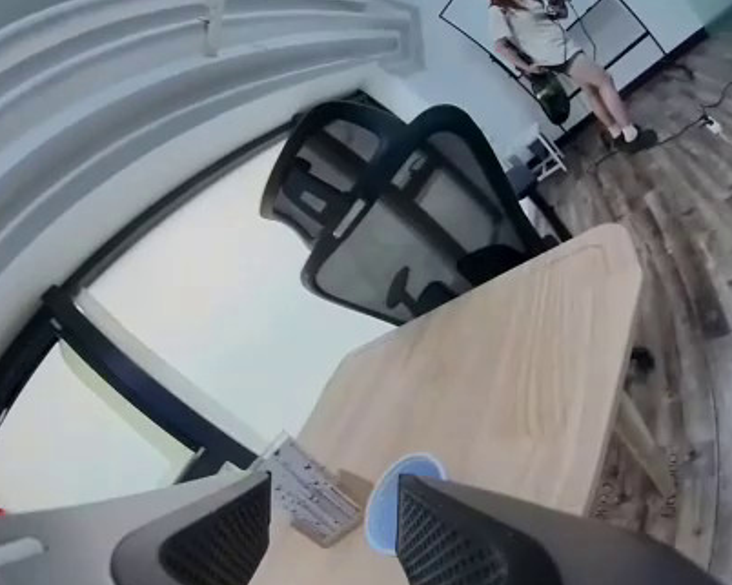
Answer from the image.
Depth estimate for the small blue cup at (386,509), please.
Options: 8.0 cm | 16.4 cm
16.4 cm

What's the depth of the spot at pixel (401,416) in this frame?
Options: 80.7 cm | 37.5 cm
37.5 cm

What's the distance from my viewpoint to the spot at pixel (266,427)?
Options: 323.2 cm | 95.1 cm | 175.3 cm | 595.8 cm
95.1 cm

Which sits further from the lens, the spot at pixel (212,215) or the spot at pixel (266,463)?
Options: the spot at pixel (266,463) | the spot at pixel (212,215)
the spot at pixel (212,215)

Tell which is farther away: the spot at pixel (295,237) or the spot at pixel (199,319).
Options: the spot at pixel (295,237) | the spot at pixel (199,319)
the spot at pixel (295,237)

